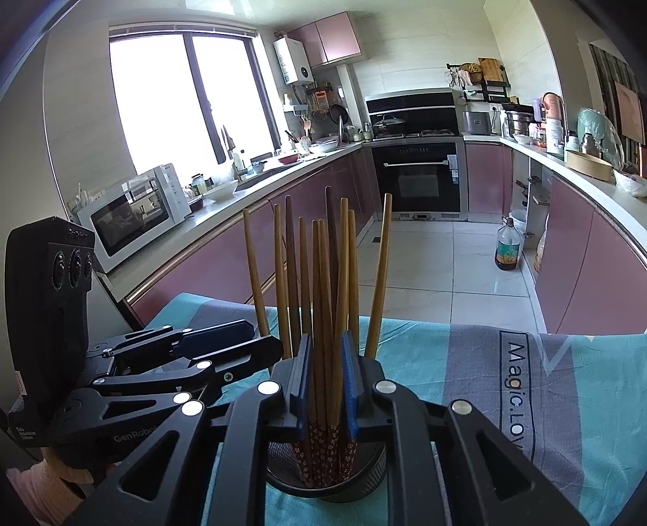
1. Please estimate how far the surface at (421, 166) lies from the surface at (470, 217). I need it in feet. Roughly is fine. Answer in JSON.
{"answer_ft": 2}
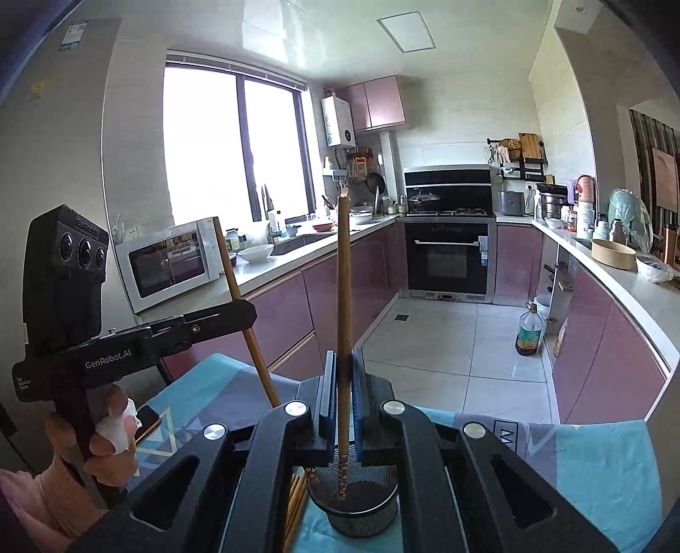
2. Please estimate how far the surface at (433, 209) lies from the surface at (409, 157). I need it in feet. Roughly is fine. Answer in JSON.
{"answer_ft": 2}
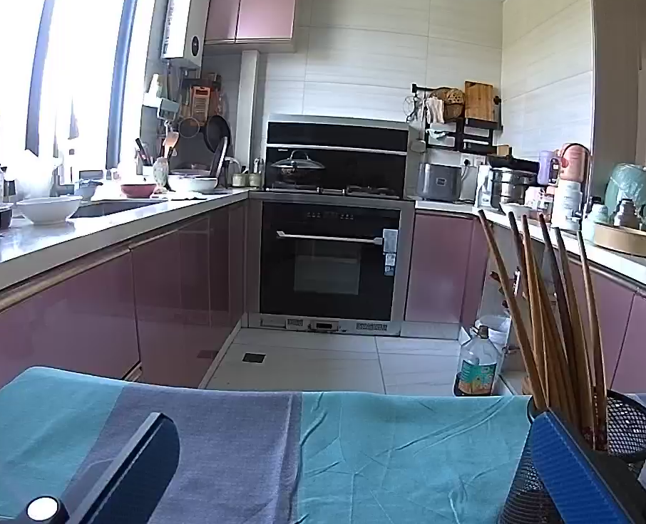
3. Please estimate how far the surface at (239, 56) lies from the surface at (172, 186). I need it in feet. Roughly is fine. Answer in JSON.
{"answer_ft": 4}
